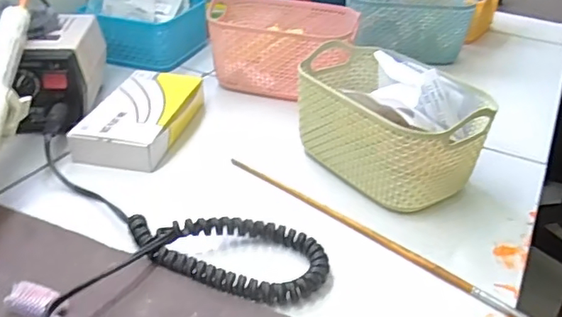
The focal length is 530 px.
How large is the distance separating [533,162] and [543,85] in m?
0.213

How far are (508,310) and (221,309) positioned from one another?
0.191 meters

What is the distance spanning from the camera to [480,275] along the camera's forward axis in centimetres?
38.7

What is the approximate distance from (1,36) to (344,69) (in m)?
0.309

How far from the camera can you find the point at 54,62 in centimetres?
49.0

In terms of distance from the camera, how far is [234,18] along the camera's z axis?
26.03 inches

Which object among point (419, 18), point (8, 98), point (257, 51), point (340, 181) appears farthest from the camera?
point (419, 18)

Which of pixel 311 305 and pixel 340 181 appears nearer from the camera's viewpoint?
pixel 311 305

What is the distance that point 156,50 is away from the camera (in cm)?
64.4

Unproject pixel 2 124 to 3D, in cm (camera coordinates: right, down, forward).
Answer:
(-20.7, -2.6, 39.7)

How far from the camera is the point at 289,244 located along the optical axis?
0.397 m

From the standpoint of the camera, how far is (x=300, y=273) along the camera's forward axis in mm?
365

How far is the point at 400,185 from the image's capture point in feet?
1.387

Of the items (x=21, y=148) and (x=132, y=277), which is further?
(x=21, y=148)

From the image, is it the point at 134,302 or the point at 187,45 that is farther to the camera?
the point at 187,45

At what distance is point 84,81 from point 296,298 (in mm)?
307

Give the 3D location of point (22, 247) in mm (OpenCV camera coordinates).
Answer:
(-187, 64, 386)

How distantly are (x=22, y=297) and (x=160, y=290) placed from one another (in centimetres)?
8.4

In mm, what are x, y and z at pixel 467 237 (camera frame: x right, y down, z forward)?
(147, 62, 421)

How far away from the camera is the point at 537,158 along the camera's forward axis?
1.732 feet

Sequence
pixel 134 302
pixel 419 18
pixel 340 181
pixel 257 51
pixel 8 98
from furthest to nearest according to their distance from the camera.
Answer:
1. pixel 419 18
2. pixel 257 51
3. pixel 340 181
4. pixel 8 98
5. pixel 134 302

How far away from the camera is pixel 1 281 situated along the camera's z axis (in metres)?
0.357

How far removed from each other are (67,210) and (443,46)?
508 millimetres
